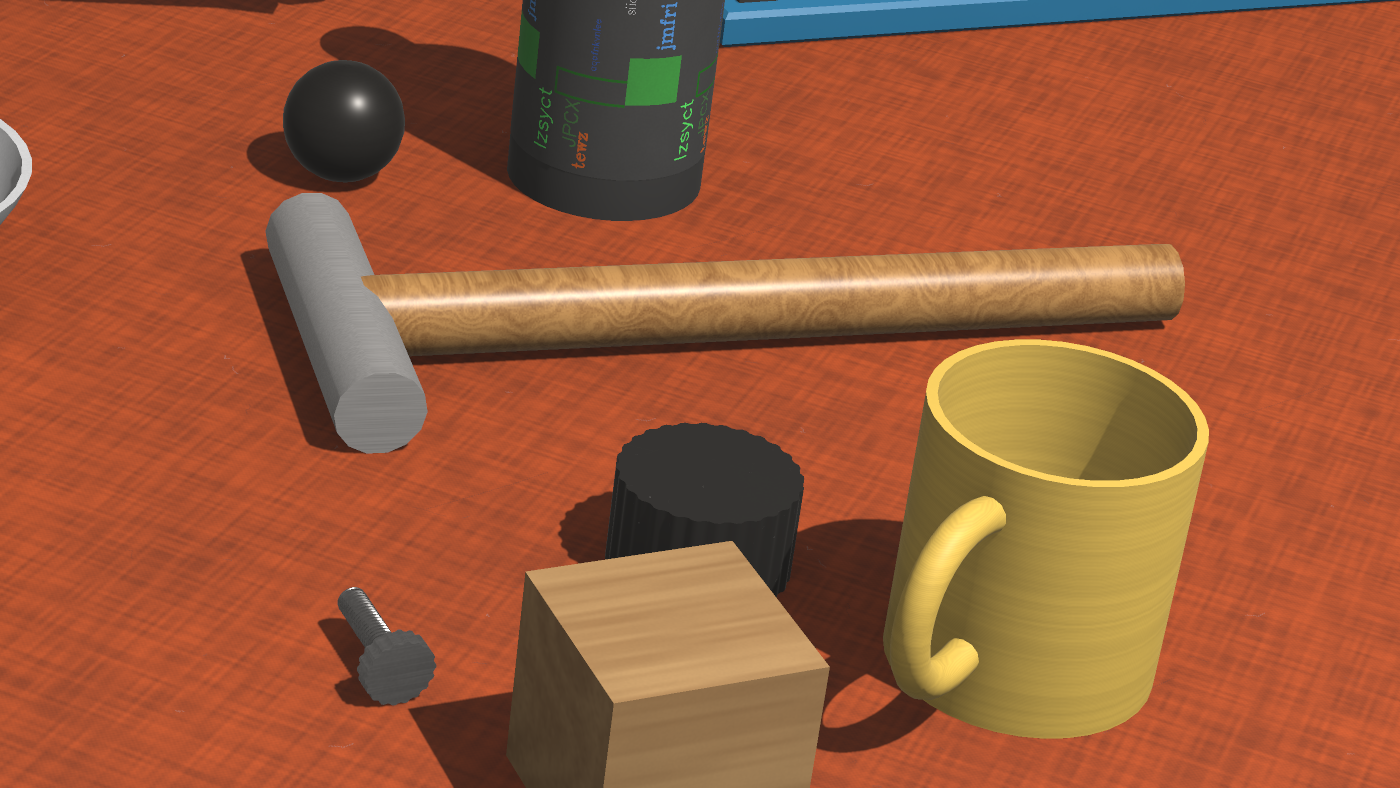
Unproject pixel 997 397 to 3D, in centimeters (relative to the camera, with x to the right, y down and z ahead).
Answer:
(7.9, 0.1, 84.9)

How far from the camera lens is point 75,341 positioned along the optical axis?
940 millimetres

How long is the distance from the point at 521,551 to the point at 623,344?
0.12m

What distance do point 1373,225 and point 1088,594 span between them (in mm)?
355

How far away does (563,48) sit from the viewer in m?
1.02

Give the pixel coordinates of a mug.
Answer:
(1039, 542)

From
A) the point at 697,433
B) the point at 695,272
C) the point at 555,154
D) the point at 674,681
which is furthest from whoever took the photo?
the point at 555,154

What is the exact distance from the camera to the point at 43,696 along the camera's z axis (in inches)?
31.08

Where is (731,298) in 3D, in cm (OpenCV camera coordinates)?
(1.0, -2.9, 96.8)

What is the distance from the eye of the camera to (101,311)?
37.67 inches

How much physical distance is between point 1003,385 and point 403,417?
0.570 ft

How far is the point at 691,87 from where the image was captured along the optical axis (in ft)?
3.39

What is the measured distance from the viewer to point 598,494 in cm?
90.0

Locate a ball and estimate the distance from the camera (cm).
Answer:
(343,121), 102.2 cm

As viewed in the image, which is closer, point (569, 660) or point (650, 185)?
point (569, 660)

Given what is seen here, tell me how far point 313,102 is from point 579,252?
9.8cm

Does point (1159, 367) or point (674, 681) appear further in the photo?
point (1159, 367)

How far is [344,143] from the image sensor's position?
102.4cm

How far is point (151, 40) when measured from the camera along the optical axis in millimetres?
1125
